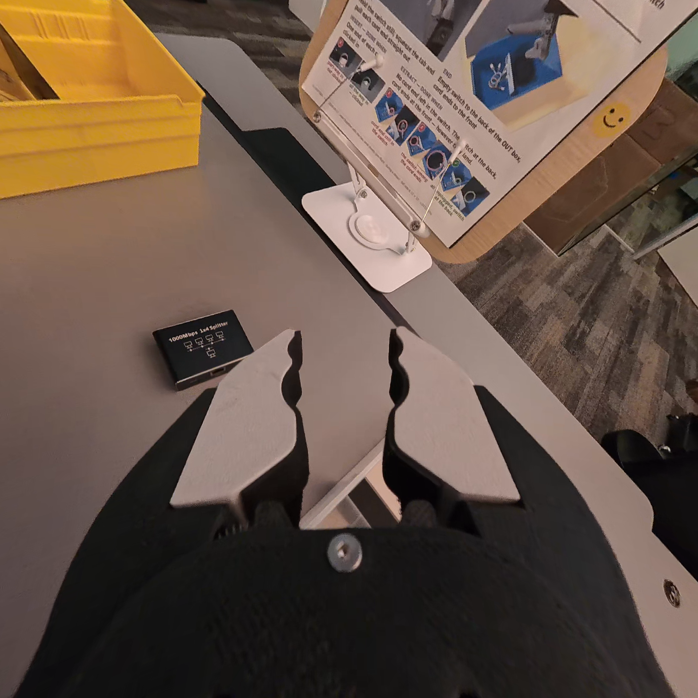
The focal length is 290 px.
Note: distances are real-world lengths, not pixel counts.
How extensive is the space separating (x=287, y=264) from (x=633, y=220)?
4.683m

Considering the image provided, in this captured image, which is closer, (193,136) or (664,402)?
(193,136)

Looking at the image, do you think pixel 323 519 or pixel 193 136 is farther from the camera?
pixel 193 136

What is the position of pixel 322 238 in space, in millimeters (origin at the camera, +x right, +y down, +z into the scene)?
(-43, -181, 480)

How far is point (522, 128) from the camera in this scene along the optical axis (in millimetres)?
282

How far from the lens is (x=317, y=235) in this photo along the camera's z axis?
477 mm

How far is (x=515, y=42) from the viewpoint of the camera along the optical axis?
26.7 cm

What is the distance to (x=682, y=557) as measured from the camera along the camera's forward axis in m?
0.609

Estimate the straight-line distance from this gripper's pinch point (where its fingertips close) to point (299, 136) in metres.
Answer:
0.601

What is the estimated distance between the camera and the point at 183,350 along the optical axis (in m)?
0.300

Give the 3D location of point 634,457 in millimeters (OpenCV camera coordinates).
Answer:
(1468, 560, 1505)

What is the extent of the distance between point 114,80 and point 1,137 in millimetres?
267

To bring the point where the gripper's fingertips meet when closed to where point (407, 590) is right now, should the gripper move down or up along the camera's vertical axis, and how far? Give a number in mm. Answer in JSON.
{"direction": "down", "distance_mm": 44}

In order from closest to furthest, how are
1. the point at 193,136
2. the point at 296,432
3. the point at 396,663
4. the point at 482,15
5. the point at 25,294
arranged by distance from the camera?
1. the point at 396,663
2. the point at 296,432
3. the point at 482,15
4. the point at 25,294
5. the point at 193,136

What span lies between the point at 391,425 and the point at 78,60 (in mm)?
667

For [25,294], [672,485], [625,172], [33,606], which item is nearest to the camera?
[33,606]

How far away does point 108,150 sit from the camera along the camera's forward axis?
0.353 meters

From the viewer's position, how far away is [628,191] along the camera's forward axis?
1865 millimetres

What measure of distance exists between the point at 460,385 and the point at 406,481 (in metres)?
0.038

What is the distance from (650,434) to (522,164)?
229.2cm

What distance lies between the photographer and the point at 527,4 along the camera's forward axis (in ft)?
0.837

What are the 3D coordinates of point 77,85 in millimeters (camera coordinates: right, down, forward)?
(-395, -383, 426)

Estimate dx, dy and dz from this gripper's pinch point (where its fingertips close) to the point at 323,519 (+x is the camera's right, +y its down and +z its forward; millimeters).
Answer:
(-25, 184, 159)

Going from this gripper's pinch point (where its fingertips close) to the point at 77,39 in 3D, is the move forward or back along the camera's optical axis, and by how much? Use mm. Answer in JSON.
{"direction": "forward", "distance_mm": 253}

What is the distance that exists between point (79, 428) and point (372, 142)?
1.411ft

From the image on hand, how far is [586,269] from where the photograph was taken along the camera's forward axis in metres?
2.411

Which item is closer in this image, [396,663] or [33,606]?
[396,663]
